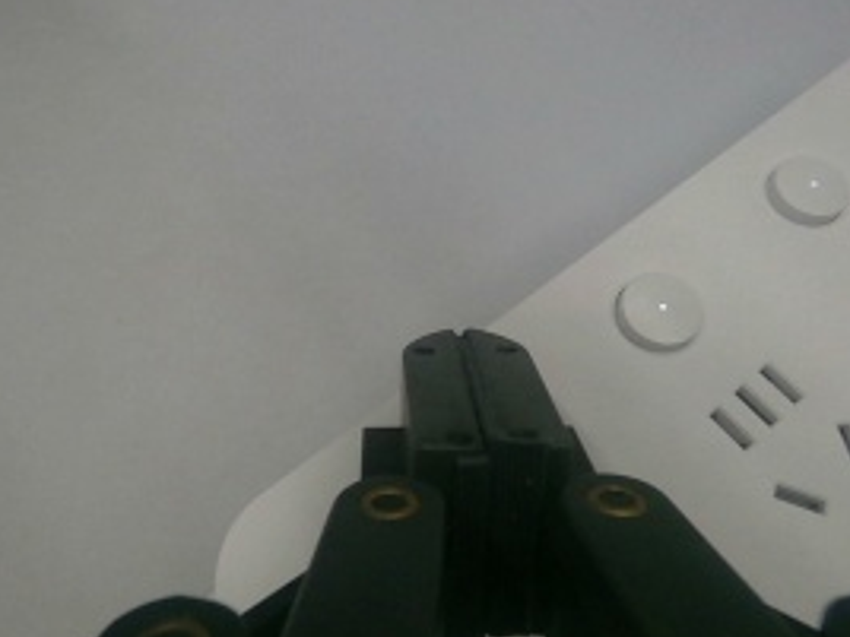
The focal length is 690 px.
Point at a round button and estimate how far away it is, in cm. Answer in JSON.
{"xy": [658, 299], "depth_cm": 11.6}
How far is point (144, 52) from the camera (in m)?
0.185
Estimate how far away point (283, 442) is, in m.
0.140
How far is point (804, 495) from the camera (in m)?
0.105
